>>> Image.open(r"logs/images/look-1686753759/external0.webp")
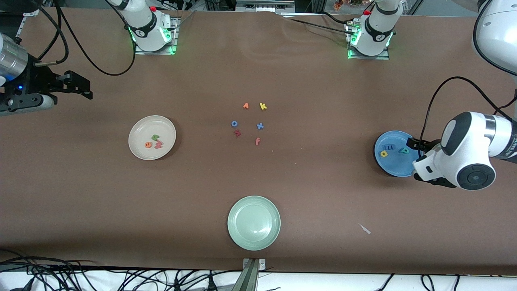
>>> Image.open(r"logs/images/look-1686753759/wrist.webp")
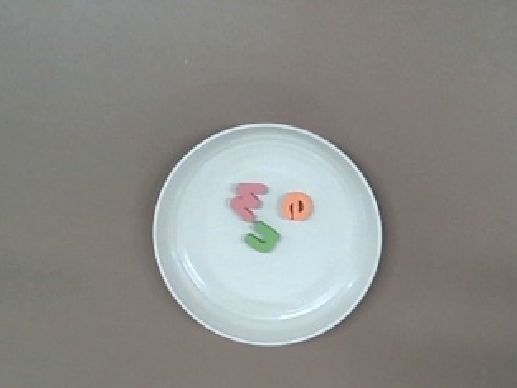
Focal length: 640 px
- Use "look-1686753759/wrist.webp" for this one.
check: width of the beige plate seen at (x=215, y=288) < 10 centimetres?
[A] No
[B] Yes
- A
